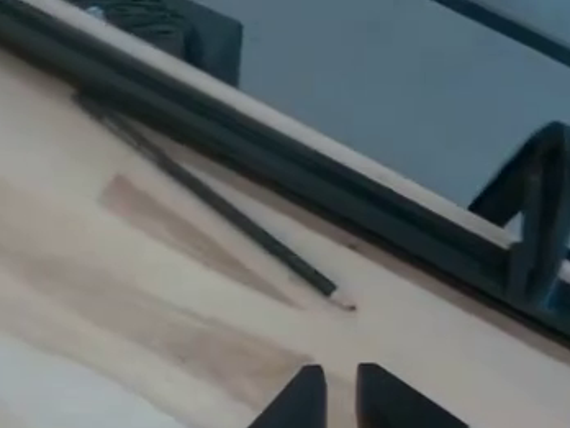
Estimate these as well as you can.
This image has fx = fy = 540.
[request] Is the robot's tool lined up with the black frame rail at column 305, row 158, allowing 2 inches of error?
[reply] Yes.
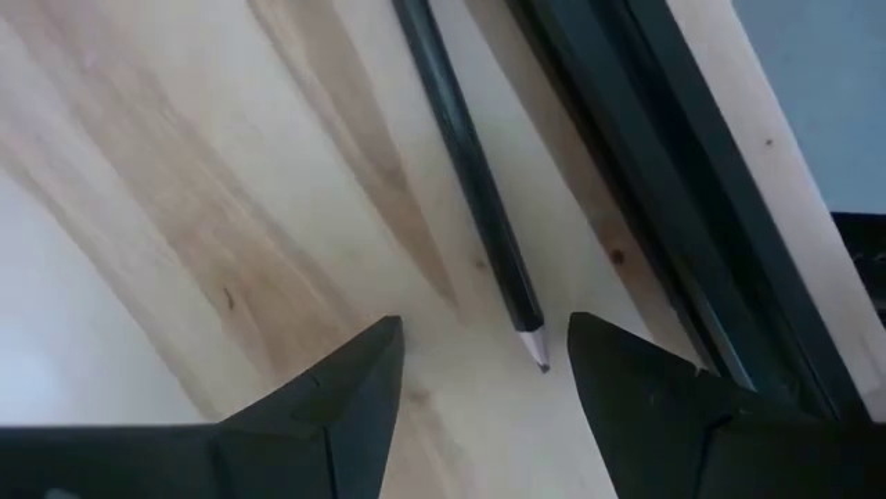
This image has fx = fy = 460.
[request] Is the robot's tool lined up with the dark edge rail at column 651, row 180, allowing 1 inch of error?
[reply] No.
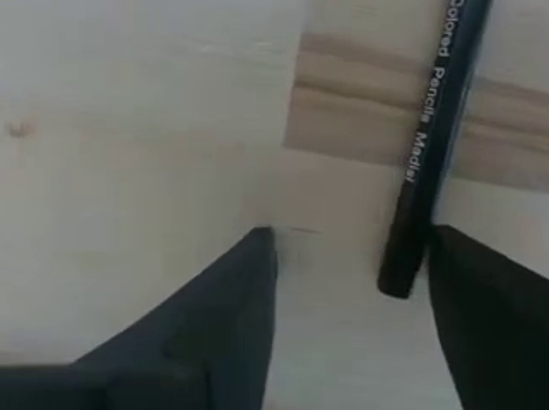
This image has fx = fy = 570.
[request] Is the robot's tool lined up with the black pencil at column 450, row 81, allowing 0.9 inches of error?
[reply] No.
